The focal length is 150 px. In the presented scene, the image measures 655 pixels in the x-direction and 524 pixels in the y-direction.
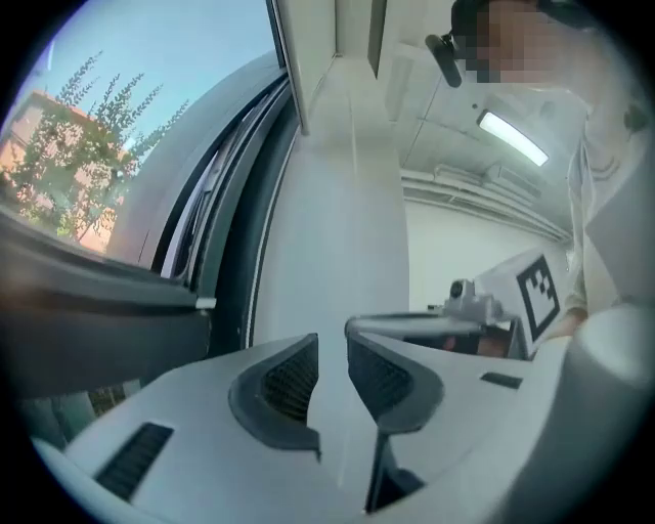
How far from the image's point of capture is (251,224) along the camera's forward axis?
210 millimetres

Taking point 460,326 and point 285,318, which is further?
point 285,318

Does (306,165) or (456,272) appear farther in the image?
(456,272)

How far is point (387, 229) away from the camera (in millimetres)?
236

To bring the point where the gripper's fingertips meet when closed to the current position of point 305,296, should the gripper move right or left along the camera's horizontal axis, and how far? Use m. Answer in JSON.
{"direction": "left", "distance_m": 0.042}

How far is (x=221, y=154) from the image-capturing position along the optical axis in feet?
0.703

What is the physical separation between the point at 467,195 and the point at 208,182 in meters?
2.662

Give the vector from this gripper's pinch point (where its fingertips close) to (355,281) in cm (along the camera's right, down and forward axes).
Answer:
(3.0, -2.2, 11.1)

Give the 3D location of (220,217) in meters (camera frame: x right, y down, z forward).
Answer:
(-0.139, -0.055, 0.171)

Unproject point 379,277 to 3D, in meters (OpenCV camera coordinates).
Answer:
(0.073, 0.025, 0.220)

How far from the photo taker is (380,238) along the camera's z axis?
23.3 centimetres

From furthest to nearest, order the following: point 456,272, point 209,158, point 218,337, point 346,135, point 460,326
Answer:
1. point 456,272
2. point 346,135
3. point 209,158
4. point 218,337
5. point 460,326

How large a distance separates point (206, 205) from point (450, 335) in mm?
297

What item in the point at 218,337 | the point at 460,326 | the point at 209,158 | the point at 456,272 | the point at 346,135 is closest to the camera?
the point at 460,326

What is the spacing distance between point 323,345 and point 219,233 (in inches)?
8.10

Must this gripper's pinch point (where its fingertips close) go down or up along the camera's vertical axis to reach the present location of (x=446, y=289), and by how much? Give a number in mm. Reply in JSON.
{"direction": "down", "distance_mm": 310}

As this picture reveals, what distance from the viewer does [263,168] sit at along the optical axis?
0.772 feet

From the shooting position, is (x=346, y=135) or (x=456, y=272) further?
(x=456, y=272)

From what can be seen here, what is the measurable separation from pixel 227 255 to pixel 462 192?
2.597 m

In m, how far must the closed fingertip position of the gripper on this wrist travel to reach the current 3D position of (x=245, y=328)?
0.144

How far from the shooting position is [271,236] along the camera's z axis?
0.794 ft

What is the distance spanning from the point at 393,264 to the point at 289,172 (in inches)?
10.11

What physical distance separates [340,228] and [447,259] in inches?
86.11

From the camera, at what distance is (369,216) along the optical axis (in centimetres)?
24.3

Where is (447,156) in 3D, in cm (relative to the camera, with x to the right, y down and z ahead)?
(144.9, -128.1, 139.5)

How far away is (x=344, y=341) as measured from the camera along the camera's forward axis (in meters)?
0.203

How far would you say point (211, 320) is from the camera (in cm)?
17.5
